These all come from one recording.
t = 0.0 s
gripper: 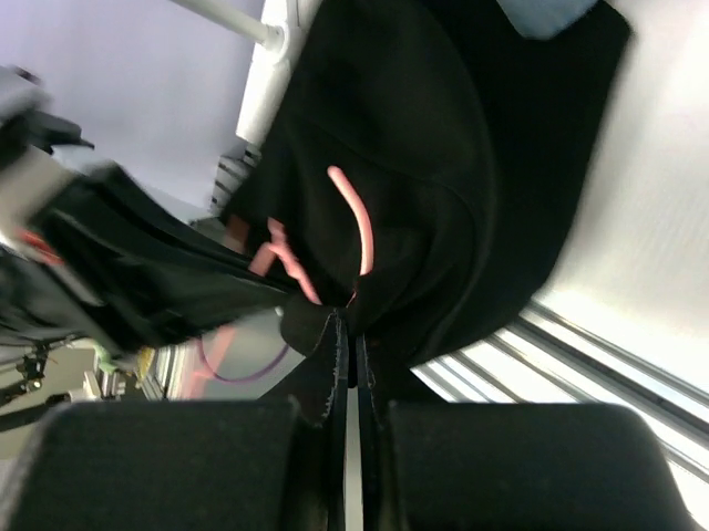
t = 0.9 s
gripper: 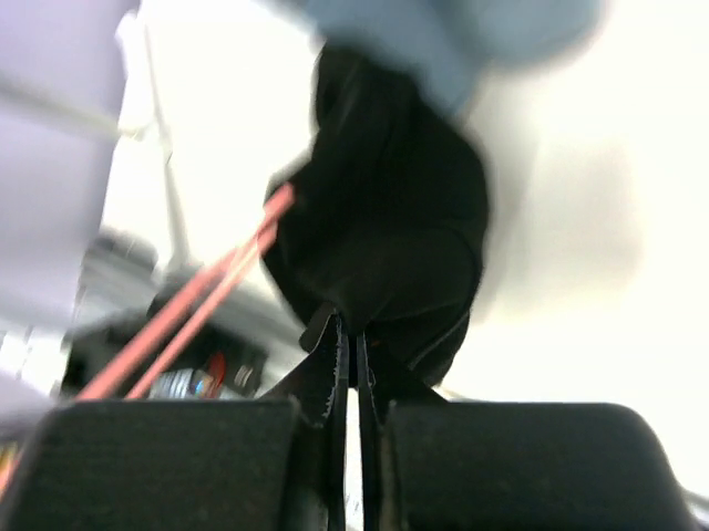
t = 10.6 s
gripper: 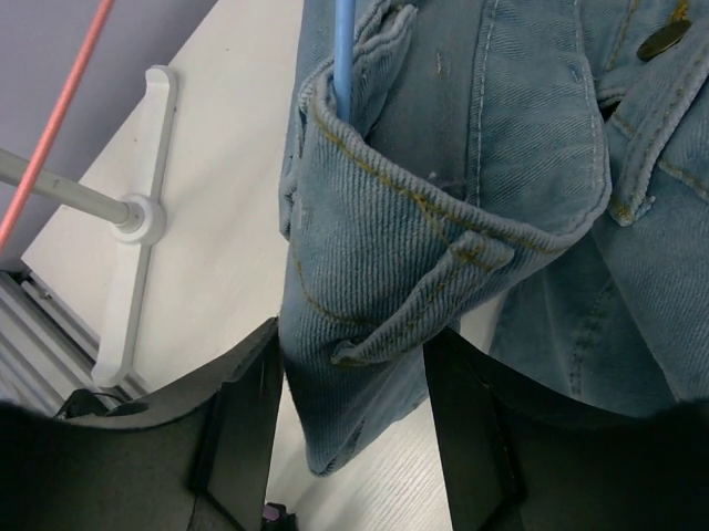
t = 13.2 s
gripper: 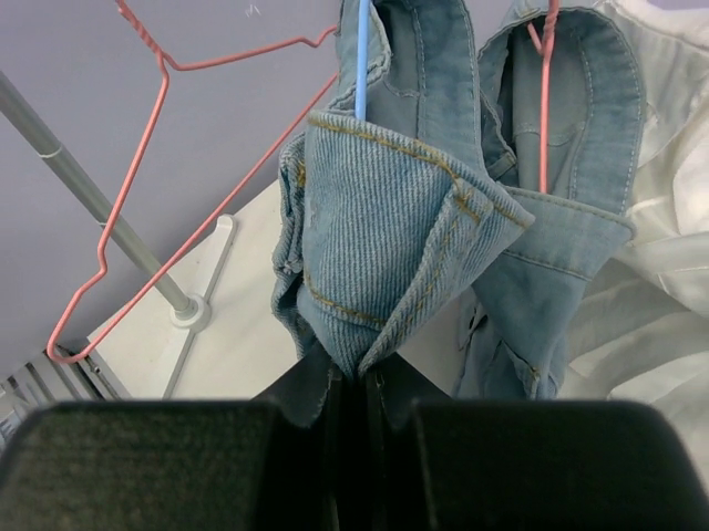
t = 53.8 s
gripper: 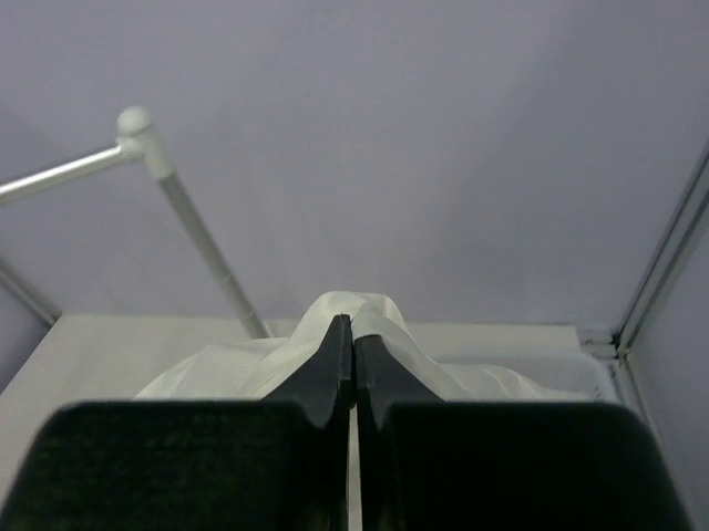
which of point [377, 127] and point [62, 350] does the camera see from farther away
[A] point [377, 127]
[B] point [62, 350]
[B]
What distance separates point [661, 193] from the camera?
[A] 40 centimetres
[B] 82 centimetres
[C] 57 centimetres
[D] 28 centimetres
[C]
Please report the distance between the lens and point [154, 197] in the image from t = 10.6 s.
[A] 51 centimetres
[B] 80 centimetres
[A]
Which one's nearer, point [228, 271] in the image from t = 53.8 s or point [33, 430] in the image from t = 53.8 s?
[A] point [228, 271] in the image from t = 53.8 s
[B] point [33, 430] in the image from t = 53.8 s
[A]
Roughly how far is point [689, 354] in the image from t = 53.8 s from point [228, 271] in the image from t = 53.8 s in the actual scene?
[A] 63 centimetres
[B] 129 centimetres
[A]
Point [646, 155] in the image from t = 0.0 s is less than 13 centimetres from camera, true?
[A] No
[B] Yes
[A]
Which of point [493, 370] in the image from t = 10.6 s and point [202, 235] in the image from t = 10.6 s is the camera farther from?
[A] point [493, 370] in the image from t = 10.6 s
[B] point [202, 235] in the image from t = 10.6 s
[B]
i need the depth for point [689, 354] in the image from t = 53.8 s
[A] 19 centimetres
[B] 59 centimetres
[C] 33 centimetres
[B]
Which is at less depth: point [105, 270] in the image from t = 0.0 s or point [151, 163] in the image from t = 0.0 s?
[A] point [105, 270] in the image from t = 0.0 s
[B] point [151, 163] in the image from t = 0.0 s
[A]
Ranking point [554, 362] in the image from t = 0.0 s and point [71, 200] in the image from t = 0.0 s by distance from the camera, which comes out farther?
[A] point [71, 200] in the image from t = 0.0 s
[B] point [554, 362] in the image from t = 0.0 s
[B]
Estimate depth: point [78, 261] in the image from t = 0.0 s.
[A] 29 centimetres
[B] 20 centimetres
[B]
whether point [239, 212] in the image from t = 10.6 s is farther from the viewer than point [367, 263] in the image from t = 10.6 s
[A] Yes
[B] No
[A]
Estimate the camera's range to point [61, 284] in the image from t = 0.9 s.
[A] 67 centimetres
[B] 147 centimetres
[A]
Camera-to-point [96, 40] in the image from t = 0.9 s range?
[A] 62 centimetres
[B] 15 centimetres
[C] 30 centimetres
[A]
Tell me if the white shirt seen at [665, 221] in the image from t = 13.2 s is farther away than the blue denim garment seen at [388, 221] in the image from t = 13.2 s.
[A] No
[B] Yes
[B]
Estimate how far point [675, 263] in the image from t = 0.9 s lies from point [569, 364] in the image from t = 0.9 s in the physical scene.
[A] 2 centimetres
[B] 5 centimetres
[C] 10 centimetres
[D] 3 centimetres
[C]
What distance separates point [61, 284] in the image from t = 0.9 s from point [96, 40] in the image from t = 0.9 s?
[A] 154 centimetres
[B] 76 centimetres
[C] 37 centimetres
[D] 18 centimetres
[C]
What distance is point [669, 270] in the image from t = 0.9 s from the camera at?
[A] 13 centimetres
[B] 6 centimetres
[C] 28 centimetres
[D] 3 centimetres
[C]
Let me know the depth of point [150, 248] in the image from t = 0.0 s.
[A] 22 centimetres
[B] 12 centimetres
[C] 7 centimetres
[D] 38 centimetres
[A]
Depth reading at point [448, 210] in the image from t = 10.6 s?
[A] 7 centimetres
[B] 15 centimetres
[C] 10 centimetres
[C]
